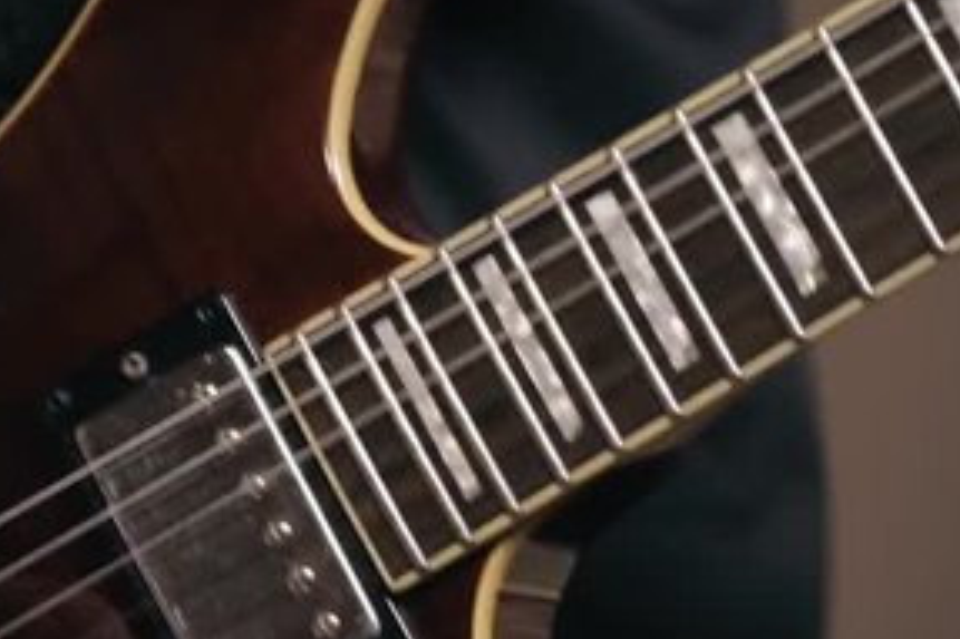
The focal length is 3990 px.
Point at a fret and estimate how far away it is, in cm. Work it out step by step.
Pixel: (362, 463)
Edge pixels: (296, 336), (413, 570)
Span in the image = √((413 - 296)² + (570 - 336)²) = 262 px
Actual span ≈ 5.2 cm
Distance from the camera = focal length × actual span / span in the image = 3990 × 5.2 / 262 = 79.2 cm
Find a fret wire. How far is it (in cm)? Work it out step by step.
Pixel: (362, 456)
Edge pixels: (299, 332), (423, 570)
Span in the image = √((423 - 299)² + (570 - 332)²) = 268 px
Actual span ≈ 5.3 cm
Distance from the camera = focal length × actual span / span in the image = 3990 × 5.3 / 268 = 78.9 cm
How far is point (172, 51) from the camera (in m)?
0.81
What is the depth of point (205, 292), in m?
0.80
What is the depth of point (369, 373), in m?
0.79
